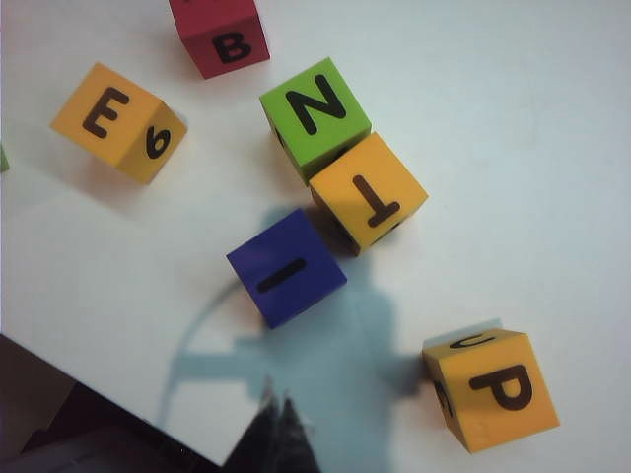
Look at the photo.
Which has the larger distance to the camera, the point at (370, 395) or the P-topped block at (490, 391)? -> The point at (370, 395).
I need to know: is the point at (131, 14) nearer the camera than the point at (412, 449) is? -> No.
Depth of the point at (219, 342) from the viewer? -> 29.8 cm.
